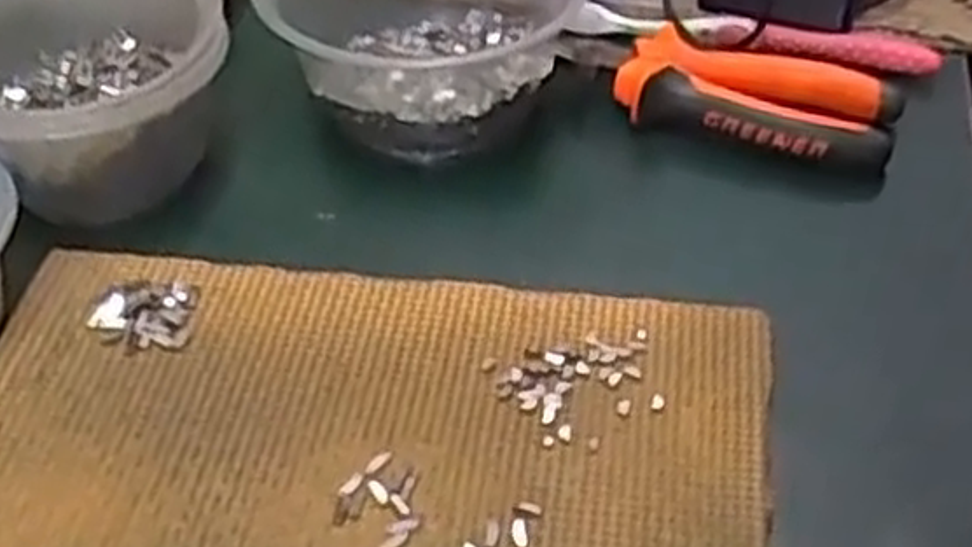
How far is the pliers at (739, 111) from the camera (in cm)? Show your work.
Opposite edges: (613, 69), (891, 128)
Physical size across the view ≈ 12.7 cm
Apparent size = √((891 - 613)² + (128 - 69)²) = 284 px
Focal length ≈ 1250 px
Distance from the camera = focal length · physical size / apparent size = 1250 · 12.7 / 284 = 55.9 cm
